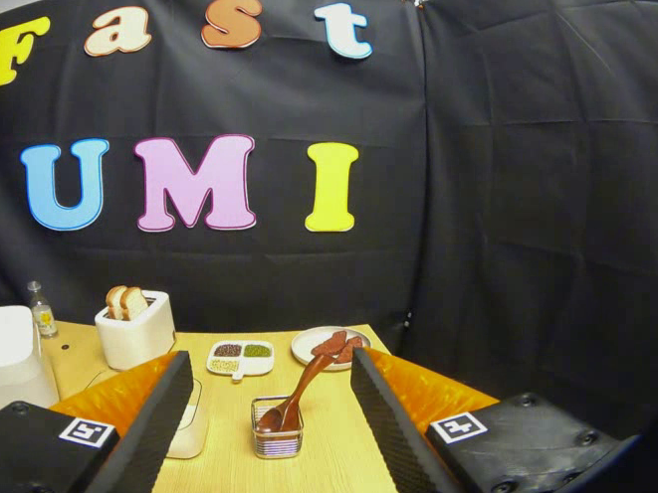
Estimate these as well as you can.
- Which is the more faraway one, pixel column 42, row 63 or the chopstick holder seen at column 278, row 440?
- Pixel column 42, row 63 sits farther back.
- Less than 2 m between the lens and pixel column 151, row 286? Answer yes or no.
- yes
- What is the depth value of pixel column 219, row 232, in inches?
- Somewhere near 34.9 in.
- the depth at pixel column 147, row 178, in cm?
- Roughly 77.8 cm from the viewpoint.
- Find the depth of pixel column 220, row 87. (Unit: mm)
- Estimated at 800 mm.
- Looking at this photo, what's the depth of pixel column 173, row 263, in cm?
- Roughly 86.1 cm from the viewpoint.
